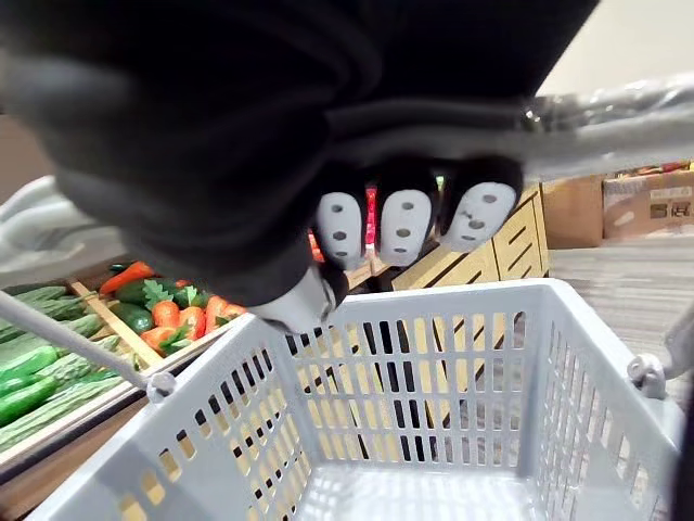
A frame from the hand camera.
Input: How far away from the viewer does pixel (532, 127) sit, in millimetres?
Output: ~67mm
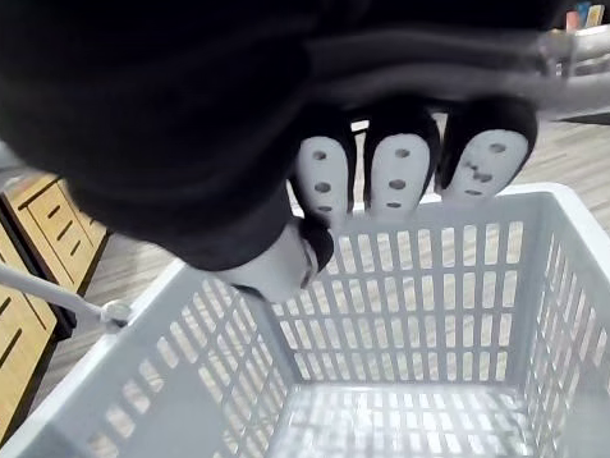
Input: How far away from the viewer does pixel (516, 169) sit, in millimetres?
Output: ~80mm
